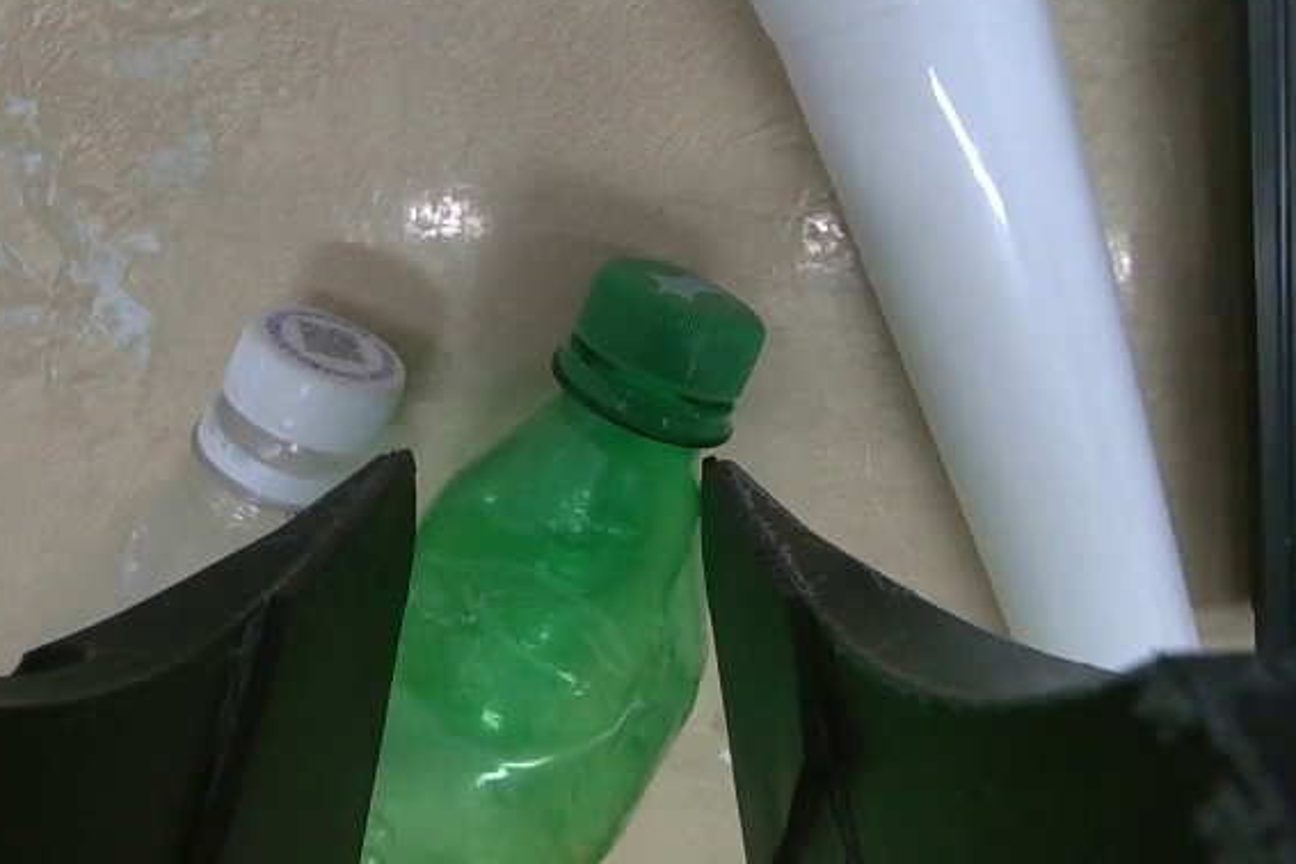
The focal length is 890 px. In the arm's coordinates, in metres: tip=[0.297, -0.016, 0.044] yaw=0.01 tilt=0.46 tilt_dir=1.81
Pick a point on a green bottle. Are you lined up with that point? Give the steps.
Green bottle: at (545, 636)
Where the gripper would land: (555, 469)
Offset right in the picture ~ 0.002 m
Offset up in the picture ~ -0.016 m
Picture right, in the arm's axes = (cos(yaw), sin(yaw)) = (cos(0.01), sin(0.01)) = (1.000, 0.010)
Picture up, in the arm's axes = (-sin(yaw), cos(yaw)) = (-0.010, 1.000)
Move = offset right * picture right + offset up * picture up = 0.002 * (1.000, 0.010) + (-0.016) * (-0.010, 1.000) = (0.002, -0.016) m
Goal = tip + move = (0.297, -0.016) + (0.002, -0.016) = (0.299, -0.032) m
Distance to move = sqrt(0.002**2 + (-0.016)**2) = 0.016 m
Lined up (within 0.02 m)? 0.016 < 0.02, so yes
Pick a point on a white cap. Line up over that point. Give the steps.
White cap: at (312, 373)
Where the gripper would land: (555, 469)
Offset right in the picture ~ -0.041 m
Offset up in the picture ~ 0.014 m
Picture right, in the arm's axes = (cos(yaw), sin(yaw)) = (cos(0.01), sin(0.01)) = (1.000, 0.010)
Picture up, in the arm's axes = (-sin(yaw), cos(yaw)) = (-0.010, 1.000)
Move = offset right * picture right + offset up * picture up = -0.041 * (1.000, 0.010) + 0.014 * (-0.010, 1.000) = (-0.041, 0.014) m
Goal = tip + move = (0.297, -0.016) + (-0.041, 0.014) = (0.256, -0.002) m
Distance to move = sqrt((-0.041)**2 + 0.014**2) = 0.043 m
Lined up before moving (within 0.02 m)? 0.043 >= 0.02, so no
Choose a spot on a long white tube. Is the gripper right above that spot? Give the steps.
Long white tube: at (956, 225)
Where the gripper would land: (555, 469)
Offset right in the picture ~ 0.056 m
Offset up in the picture ~ 0.045 m
Picture right, in the arm's axes = (cos(yaw), sin(yaw)) = (cos(0.01), sin(0.01)) = (1.000, 0.010)
Picture up, in the arm's axes = (-sin(yaw), cos(yaw)) = (-0.010, 1.000)
Move = offset right * picture right + offset up * picture up = 0.056 * (1.000, 0.010) + 0.045 * (-0.010, 1.000) = (0.056, 0.046) m
Goal = tip + move = (0.297, -0.016) + (0.056, 0.046) = (0.353, 0.030) m
Distance to move = sqrt(0.056**2 + 0.046**2) = 0.072 m
Lined up (within 0.02 m)? 0.072 >= 0.02, so no
